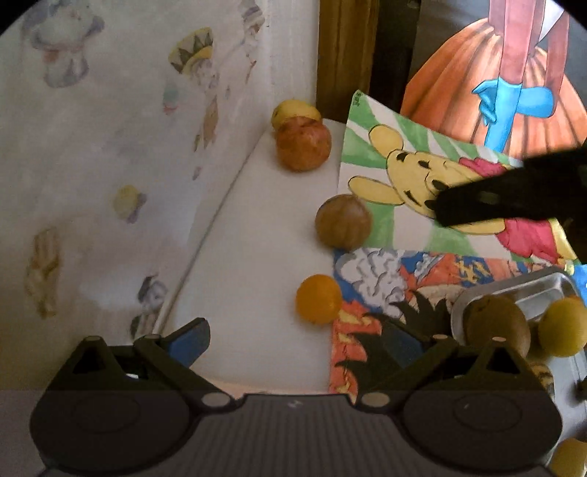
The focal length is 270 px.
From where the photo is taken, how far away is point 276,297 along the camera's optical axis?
20.7cm

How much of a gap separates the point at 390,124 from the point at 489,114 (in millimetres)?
370

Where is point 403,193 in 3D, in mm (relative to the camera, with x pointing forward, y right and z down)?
(286, 121, -70)

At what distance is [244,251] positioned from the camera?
232mm

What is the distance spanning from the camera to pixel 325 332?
0.190 m

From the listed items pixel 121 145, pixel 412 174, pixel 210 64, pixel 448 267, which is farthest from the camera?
pixel 412 174

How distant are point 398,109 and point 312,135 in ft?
1.289

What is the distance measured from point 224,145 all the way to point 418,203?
21.3 centimetres

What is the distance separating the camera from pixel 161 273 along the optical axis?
13.3 centimetres

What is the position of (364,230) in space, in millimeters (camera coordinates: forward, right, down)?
(216, 56, -20)

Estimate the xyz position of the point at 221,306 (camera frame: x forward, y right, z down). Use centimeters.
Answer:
(20.0, -5.7, 3.9)

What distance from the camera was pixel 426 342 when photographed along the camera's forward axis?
0.310ft

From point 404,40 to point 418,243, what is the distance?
459 mm

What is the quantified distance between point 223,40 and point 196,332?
0.552 feet

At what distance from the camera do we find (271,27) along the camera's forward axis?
0.262m

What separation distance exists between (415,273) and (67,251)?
0.777 feet

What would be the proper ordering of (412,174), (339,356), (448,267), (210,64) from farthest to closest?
1. (412,174)
2. (448,267)
3. (339,356)
4. (210,64)

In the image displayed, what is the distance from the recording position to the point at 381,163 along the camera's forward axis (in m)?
0.313

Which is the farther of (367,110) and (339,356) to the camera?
(367,110)

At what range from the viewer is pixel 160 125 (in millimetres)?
105

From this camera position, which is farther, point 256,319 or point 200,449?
point 256,319

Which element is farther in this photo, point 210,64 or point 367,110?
point 367,110

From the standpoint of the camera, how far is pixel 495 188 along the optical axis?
7.5 centimetres
